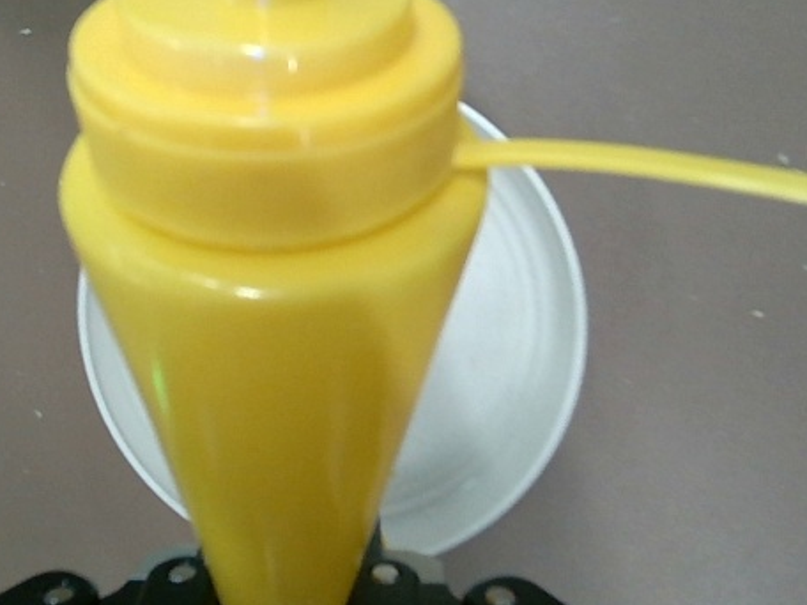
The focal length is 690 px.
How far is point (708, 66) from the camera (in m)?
0.250
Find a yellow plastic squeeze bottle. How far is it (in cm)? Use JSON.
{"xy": [271, 218], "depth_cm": 5.9}
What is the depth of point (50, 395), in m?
0.313
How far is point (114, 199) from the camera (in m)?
0.062
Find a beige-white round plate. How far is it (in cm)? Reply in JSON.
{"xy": [492, 414], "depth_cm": 26.7}
